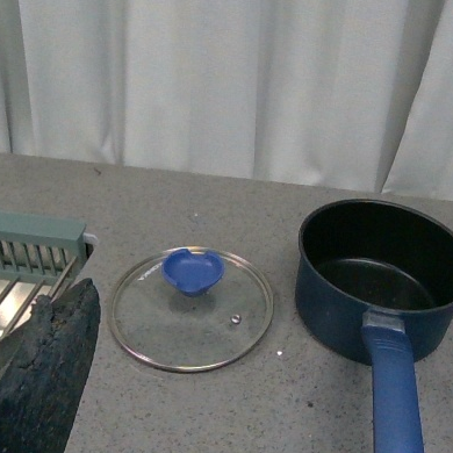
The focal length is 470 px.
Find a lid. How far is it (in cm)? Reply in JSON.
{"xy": [198, 326], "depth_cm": 46.6}
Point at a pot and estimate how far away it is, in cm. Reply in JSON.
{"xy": [387, 274], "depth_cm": 54.3}
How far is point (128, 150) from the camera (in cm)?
72.7
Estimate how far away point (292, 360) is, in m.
0.439
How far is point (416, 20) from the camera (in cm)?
58.2
